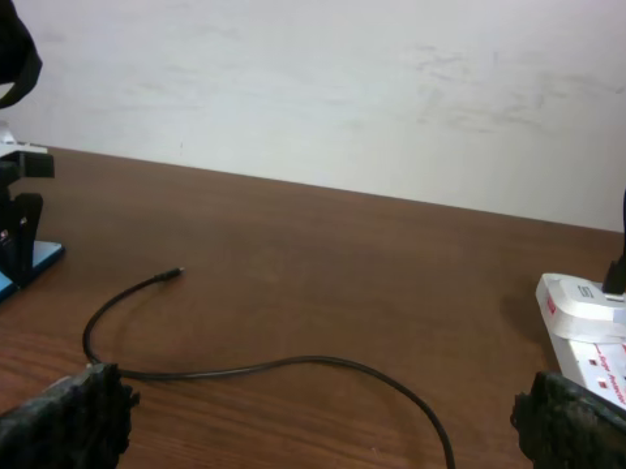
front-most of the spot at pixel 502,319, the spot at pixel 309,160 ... spot at pixel 502,319
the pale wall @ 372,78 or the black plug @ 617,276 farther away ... pale wall
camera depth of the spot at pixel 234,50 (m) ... 0.58
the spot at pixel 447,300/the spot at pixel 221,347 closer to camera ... spot at pixel 221,347
